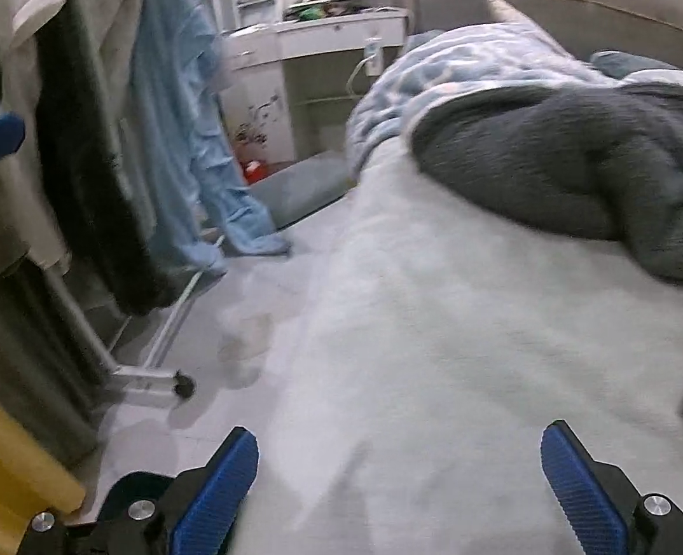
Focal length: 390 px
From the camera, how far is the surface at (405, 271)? 303 mm
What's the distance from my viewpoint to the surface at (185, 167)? 998 mm
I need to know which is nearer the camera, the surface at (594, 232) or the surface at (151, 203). The surface at (594, 232)
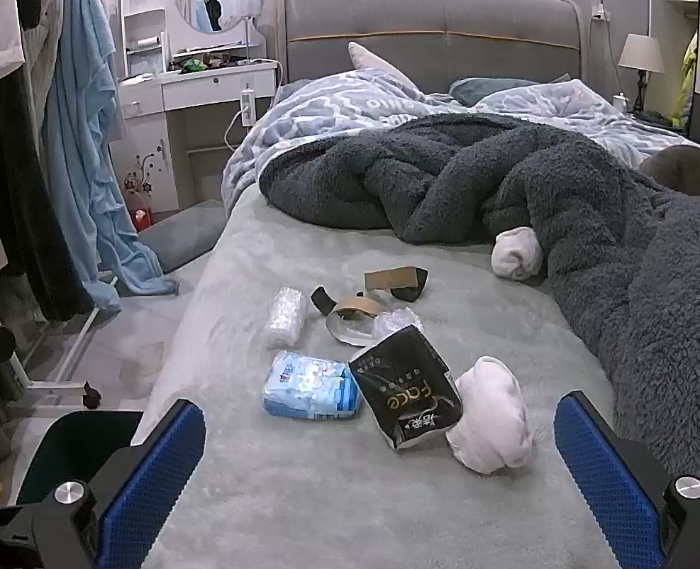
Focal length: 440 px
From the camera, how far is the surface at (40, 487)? 435 mm
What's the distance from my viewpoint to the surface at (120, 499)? 70 mm
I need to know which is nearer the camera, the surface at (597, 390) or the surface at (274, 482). The surface at (274, 482)
